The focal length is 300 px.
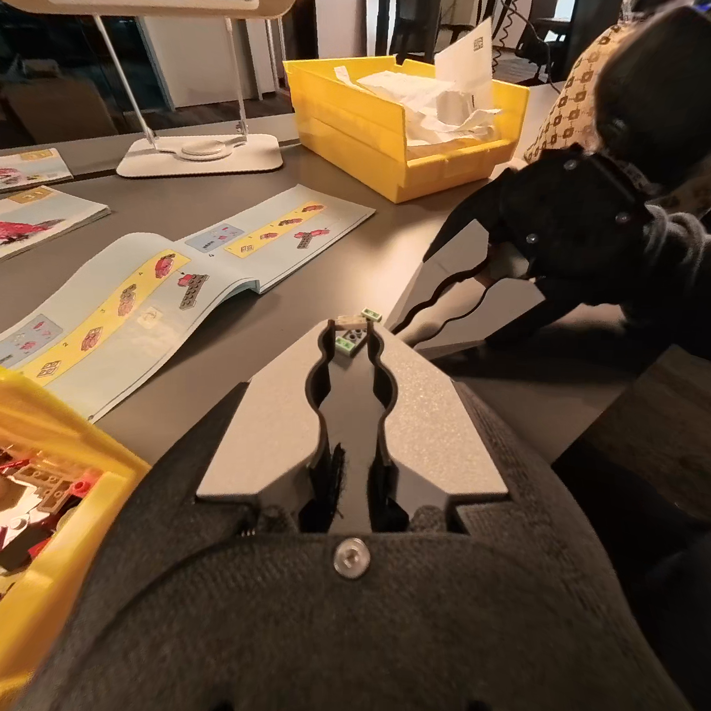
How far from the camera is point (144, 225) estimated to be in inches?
13.01

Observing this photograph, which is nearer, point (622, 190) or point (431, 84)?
point (622, 190)

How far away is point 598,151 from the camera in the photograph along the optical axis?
160 millimetres

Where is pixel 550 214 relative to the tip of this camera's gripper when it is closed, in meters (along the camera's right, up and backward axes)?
(0.110, 0.064, -0.017)

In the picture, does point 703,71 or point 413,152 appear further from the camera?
point 413,152

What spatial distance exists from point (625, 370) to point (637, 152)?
175mm

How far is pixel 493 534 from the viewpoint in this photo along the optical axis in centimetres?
5.7

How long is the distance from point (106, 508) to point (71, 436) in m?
0.031

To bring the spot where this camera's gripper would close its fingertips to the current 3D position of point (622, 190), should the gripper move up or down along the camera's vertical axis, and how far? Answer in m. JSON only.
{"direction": "up", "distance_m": 0.071}

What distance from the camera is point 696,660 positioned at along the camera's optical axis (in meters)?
0.147

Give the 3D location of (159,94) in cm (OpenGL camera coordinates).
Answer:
(-201.9, 268.6, -307.2)

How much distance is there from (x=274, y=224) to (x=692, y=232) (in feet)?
1.155

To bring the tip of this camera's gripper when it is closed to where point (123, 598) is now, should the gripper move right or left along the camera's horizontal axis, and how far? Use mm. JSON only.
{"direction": "left", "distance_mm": 38}

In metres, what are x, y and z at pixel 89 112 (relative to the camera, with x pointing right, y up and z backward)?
(-1.765, 1.612, -1.982)

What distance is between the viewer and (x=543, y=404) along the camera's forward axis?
8.11 inches

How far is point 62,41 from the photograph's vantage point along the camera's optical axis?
280.2 cm

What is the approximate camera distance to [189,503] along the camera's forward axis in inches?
2.44

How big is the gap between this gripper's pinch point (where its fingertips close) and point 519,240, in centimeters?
11.3

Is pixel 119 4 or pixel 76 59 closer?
pixel 119 4

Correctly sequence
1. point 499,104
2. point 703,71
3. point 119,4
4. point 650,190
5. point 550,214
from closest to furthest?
point 703,71, point 650,190, point 550,214, point 119,4, point 499,104

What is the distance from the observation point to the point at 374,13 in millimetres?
3816

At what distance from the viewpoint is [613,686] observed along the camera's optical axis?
38mm

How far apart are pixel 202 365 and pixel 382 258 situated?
0.200m

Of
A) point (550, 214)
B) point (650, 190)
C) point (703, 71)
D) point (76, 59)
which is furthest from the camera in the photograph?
point (76, 59)

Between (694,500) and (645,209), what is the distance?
3.812ft

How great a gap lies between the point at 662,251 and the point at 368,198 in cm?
30.8

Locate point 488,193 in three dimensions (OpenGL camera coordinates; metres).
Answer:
(0.082, 0.099, -0.183)
